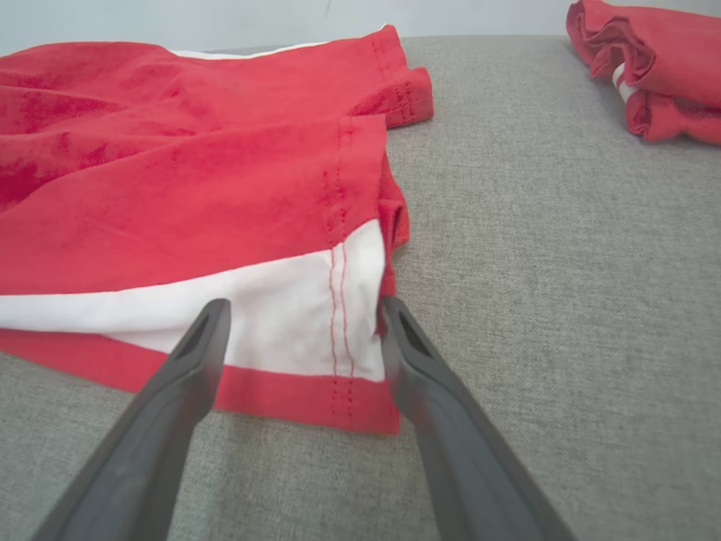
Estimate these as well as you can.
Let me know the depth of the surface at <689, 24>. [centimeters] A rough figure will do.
Roughly 24 cm.

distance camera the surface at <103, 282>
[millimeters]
Roughly 137 mm.

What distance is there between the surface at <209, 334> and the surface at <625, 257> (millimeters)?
Roughly 151 mm.

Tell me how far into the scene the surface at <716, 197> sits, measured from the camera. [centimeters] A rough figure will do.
Roughly 17 cm.

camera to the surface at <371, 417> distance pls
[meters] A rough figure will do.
Roughly 0.11 m.

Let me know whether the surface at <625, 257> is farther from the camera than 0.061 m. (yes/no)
Yes.

